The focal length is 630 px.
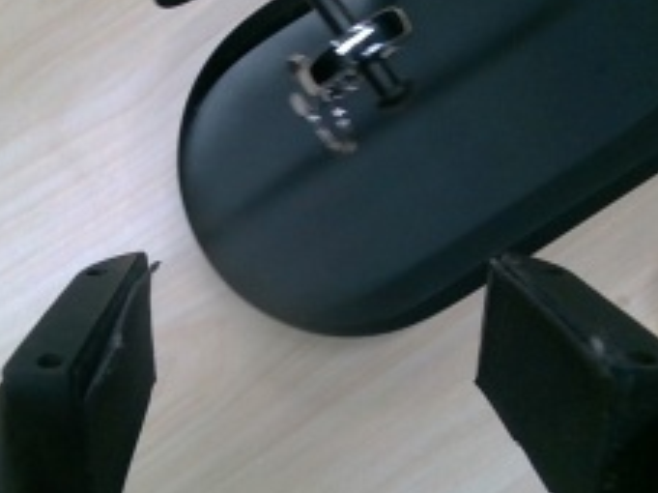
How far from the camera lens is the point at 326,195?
0.30 metres

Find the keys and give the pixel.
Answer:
[337,79]

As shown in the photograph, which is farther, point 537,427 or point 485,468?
point 485,468

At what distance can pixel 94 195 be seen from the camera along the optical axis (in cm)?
28.6

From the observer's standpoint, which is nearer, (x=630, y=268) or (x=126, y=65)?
(x=126, y=65)

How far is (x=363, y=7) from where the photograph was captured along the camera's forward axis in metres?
0.30

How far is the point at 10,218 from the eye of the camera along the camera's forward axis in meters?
0.28

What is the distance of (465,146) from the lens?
312 millimetres

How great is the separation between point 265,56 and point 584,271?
186 millimetres

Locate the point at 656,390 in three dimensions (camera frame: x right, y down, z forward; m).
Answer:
(0.036, 0.016, 0.073)

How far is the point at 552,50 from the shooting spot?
1.045 ft

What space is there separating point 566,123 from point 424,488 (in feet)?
0.62

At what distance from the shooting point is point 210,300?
293 mm

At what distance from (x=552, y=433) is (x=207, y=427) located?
0.23 metres

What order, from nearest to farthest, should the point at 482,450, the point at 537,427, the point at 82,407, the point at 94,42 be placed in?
the point at 82,407 → the point at 537,427 → the point at 94,42 → the point at 482,450

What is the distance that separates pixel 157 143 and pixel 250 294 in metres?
0.08

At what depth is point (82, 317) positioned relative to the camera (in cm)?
7.7

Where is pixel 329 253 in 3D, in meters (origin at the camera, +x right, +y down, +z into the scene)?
(-0.001, 0.004, 0.302)
